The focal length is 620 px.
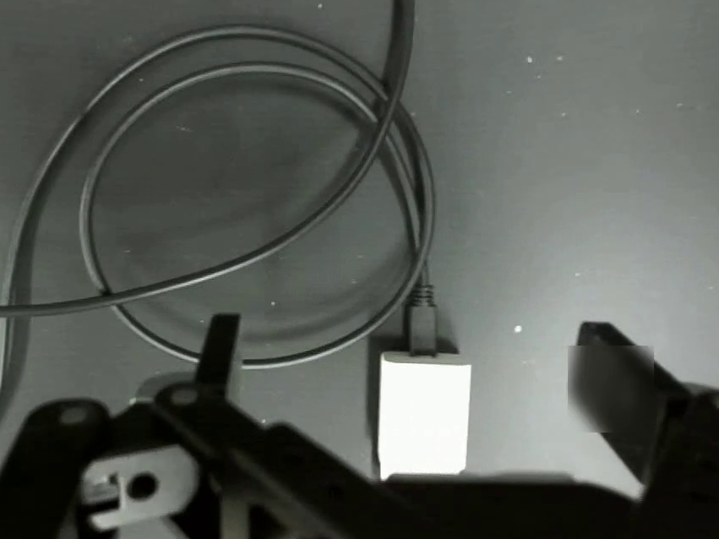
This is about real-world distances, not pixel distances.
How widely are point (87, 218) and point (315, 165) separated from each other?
0.106 m

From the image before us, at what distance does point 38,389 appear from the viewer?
295 millimetres

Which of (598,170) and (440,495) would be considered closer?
(440,495)

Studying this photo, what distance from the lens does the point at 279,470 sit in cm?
8.7

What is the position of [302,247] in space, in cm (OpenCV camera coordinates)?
(-2.7, -1.1, 29.0)

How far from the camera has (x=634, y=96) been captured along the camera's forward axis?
0.942ft

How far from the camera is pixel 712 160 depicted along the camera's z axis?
0.291 metres

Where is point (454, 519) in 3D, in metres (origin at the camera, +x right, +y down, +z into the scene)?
(0.013, 0.035, 0.089)

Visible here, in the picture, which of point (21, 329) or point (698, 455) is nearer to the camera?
point (698, 455)

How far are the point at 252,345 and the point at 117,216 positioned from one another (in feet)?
0.293

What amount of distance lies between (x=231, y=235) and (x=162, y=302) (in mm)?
47

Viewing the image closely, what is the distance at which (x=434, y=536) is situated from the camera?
75 millimetres

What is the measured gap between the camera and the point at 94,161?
0.912 feet

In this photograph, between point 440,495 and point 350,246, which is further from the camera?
point 350,246

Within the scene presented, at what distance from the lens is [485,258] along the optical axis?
293 millimetres

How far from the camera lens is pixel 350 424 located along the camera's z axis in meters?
0.301

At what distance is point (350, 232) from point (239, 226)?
5.2 cm
